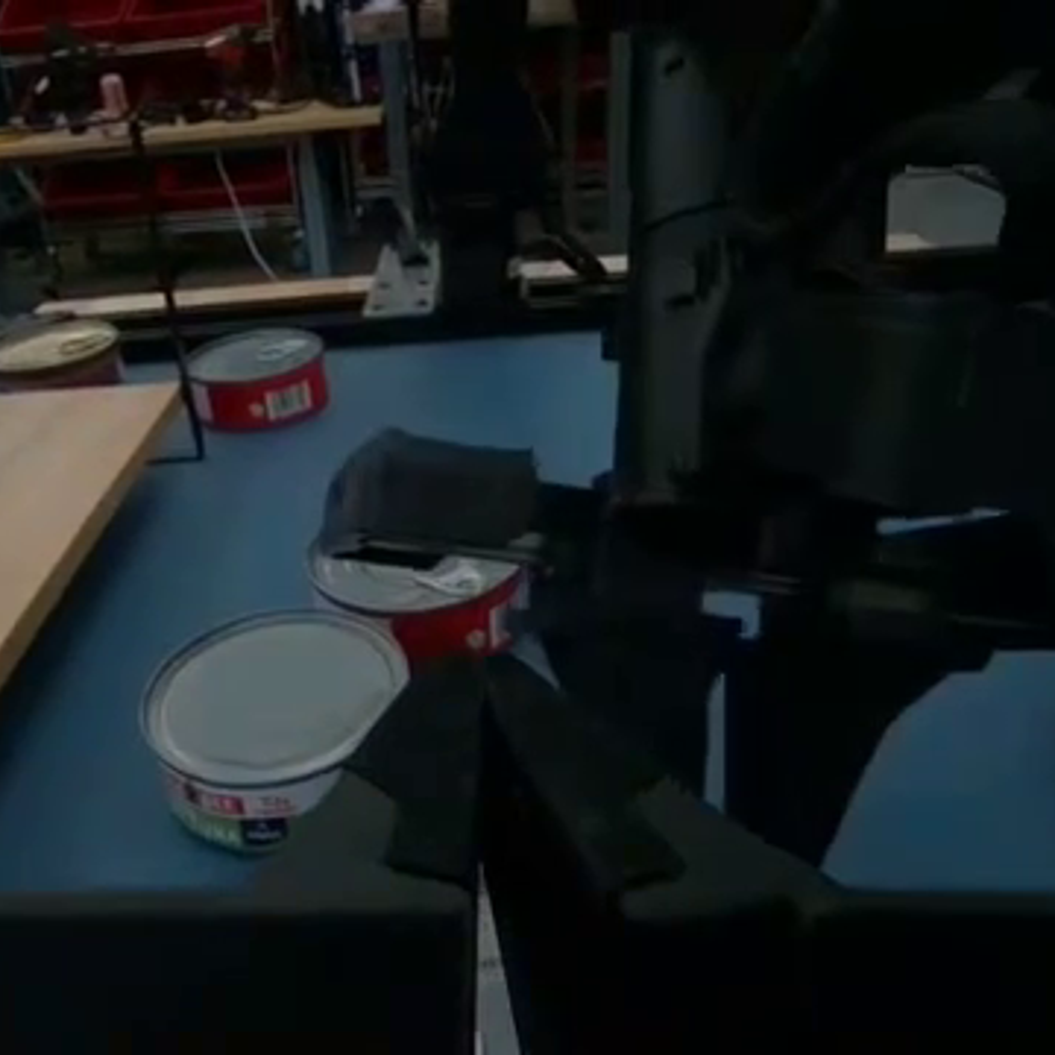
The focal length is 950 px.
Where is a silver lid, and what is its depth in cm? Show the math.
Position in the image: (262, 353)
Edge pixels: (187, 366), (320, 344)
Apparent size = √((320 − 187)² + (366 − 344)²) = 135 px
Physical size ≈ 8.2 cm
Distance from the camera = focal length × physical size ÷ apparent size = 950 × 8.2 ÷ 135 = 57.7 cm
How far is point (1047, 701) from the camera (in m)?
0.303
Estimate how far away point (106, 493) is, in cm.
40.8
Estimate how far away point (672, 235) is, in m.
0.204
